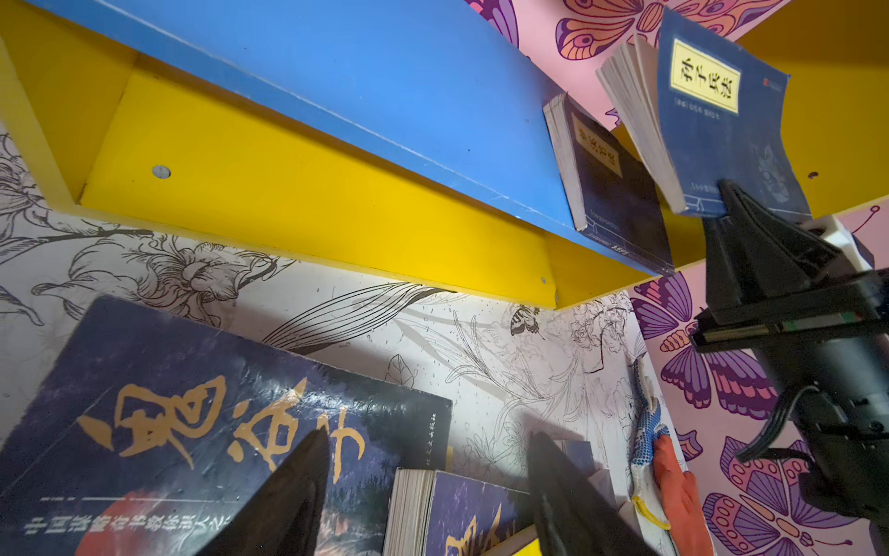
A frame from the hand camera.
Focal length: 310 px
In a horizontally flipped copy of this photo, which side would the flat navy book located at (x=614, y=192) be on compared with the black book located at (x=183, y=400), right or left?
left
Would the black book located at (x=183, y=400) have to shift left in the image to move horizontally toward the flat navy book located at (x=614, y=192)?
no
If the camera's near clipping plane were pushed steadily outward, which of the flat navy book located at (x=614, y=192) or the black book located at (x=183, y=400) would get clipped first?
the black book
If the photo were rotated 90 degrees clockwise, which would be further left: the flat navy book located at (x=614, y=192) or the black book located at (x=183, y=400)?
the black book
